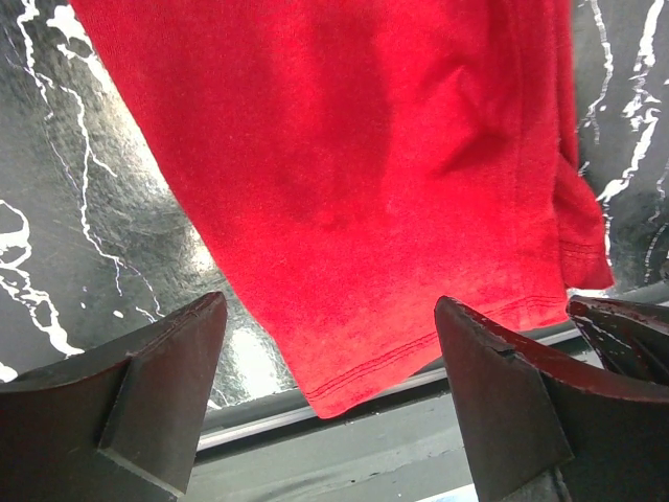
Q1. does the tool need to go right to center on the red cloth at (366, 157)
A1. Yes

